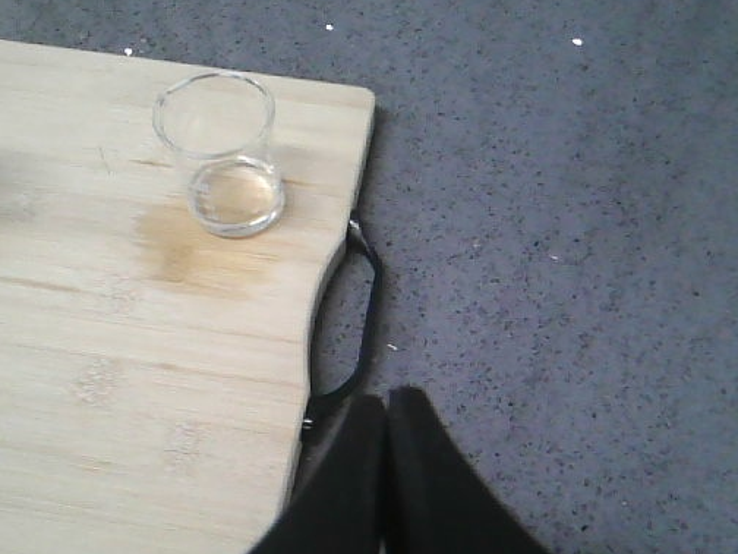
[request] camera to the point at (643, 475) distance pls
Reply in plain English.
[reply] It's 29.2 cm away.
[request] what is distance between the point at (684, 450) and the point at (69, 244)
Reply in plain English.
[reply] About 28.2 cm, straight-line.
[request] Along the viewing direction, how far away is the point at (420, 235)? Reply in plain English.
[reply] Roughly 35.5 cm from the viewpoint.
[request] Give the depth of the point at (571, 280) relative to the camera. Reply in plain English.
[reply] 34.0 cm from the camera.
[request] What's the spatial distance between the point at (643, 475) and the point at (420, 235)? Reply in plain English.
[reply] approx 14.6 cm
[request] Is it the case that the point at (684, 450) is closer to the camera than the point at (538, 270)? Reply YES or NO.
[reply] YES.
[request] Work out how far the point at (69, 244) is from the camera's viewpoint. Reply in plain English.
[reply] Looks like 33.2 cm.
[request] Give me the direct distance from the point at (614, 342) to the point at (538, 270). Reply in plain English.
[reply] Somewhere around 4.8 cm.
